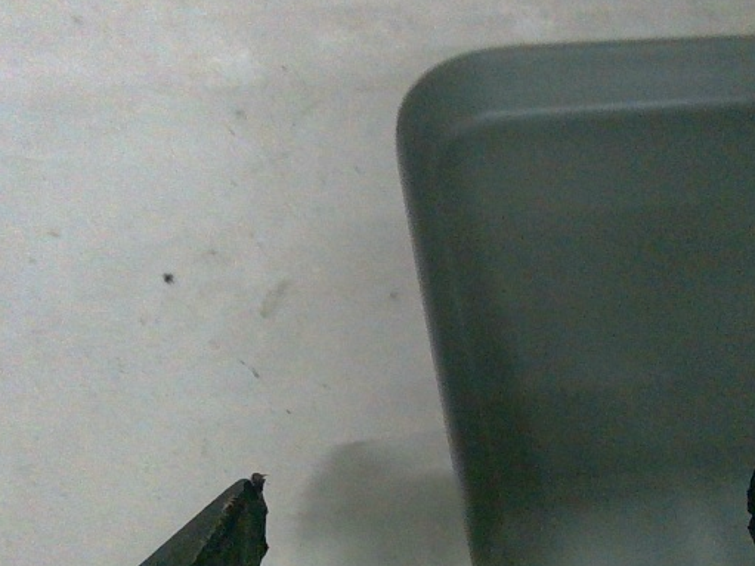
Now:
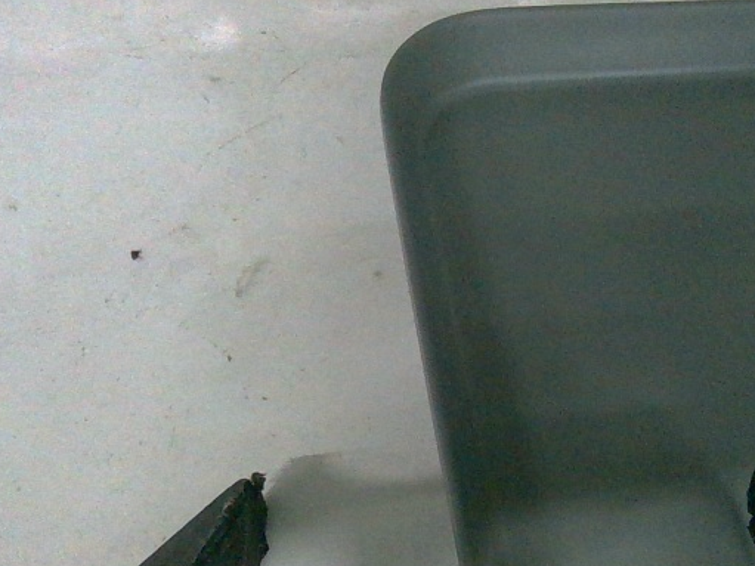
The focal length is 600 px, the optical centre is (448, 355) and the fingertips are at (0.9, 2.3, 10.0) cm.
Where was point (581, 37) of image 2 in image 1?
[585, 73]
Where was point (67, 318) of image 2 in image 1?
[106, 337]
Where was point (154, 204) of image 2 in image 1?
[184, 231]
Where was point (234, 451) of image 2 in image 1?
[260, 461]
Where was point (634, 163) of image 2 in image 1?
[631, 186]
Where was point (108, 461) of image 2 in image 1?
[145, 470]
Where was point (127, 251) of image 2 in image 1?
[160, 275]
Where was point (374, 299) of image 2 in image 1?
[390, 319]
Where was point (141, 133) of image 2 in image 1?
[172, 164]
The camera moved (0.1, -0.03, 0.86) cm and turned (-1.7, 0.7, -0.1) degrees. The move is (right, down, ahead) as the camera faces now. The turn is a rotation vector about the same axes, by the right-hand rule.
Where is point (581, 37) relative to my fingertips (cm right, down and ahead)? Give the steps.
In image 1: (585, 73)
Lens distortion: small
Corrected for the turn = (585, 73) rotated by (1.7, -0.7, 0.1) degrees = (580, 52)
Shift in y = 52 - 37 = 15 px
Pixels from centre = 52 - 355 = -303 px
Depth = (focal length × move down - pixels from centre × move ahead) / shift = (600 × (-0.03) - (-303) × 0.86) / 15 = (-18 - (-260.58)) / 15 = 242.58 / 15 = 16.2 cm
Right of the camera = (x - centre x) × depth / focal length = (581 - 448) × 16.2 / 600 = 3.6 cm
Down from the camera = (y - centre y) × depth / focal length = (37 - 355) × 16.2 / 600 = -8.6 cm
From the fingertips = (right, down, depth) - fingertips = (3.6, -8.6, 16.2) - (0.9, 2.3, 10.0) = (2.7, -10.9, 6.2) cm
Would closing now pinch that exact spot? no
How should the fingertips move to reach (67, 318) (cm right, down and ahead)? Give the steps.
In image 1: (106, 337)
Lens distortion: small
Corrected for the turn = (106, 337) rotated by (1.7, -0.7, 0.1) degrees = (96, 318)
Shift in x = 96 - 67 = 29 px
Pixels from centre = 96 - 448 = -352 px
Depth = (focal length × move right - pixels from centre × move ahead) / shift = (600 × 0.1 - (-352) × 0.86) / 29 = (60 - (-302.72)) / 29 = 362.72 / 29 = 12.5 cm
Right of the camera = (x - centre x) × depth / focal length = (67 - 448) × 12.5 / 600 = -7.9 cm
Down from the camera = (y - centre y) × depth / focal length = (318 - 355) × 12.5 / 600 = -0.8 cm
From the fingertips = (right, down, depth) - fingertips = (-7.9, -0.8, 12.5) - (0.9, 2.3, 10.0) = (-8.8, -3.1, 2.5) cm
Would closing now pinch that exact spot? no
